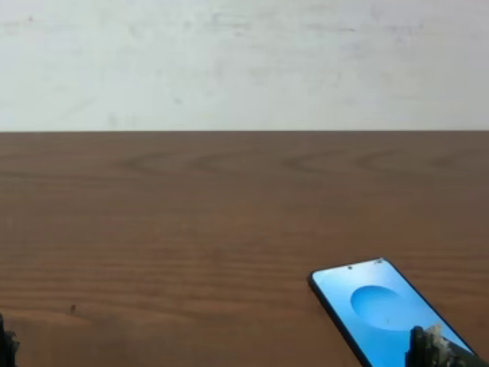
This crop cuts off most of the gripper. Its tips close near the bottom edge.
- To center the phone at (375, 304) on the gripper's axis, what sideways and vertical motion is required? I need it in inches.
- To center the phone at (375, 304) on the tool axis, the gripper moves 4.8 in right and 5.4 in down.
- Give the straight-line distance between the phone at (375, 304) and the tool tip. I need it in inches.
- The fingertips are 10.3 in from the phone at (375, 304).
